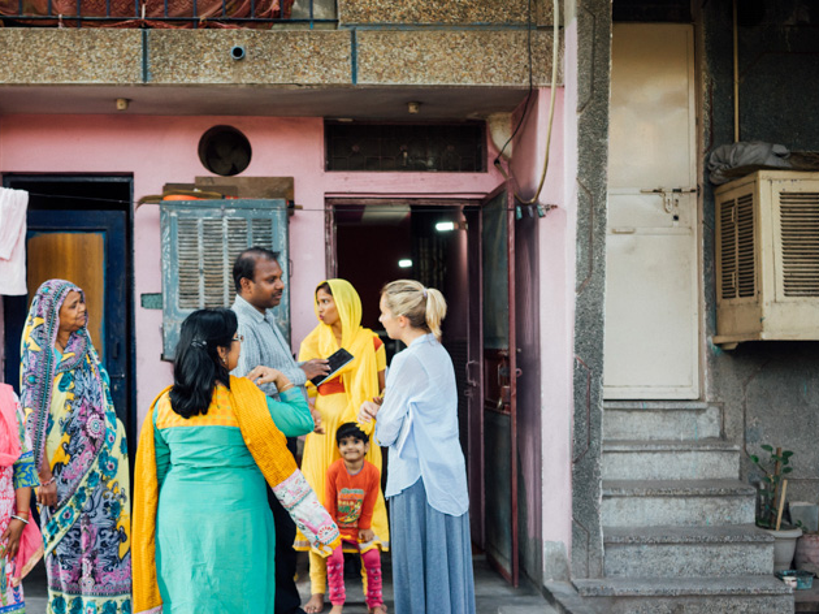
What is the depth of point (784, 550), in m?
6.58
